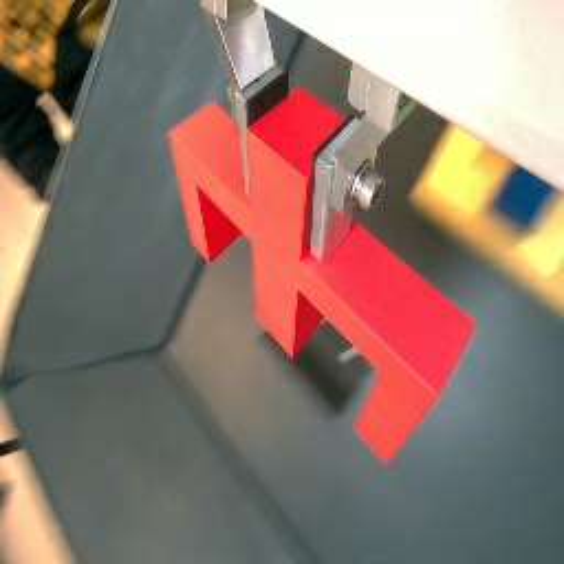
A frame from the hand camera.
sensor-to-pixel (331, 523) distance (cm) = 42.6
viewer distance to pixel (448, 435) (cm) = 37.3
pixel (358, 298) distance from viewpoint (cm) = 13.4
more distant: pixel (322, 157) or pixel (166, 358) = pixel (166, 358)
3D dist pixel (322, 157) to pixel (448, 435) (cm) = 35.1
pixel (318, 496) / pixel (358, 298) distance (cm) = 36.3
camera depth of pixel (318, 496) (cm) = 43.5
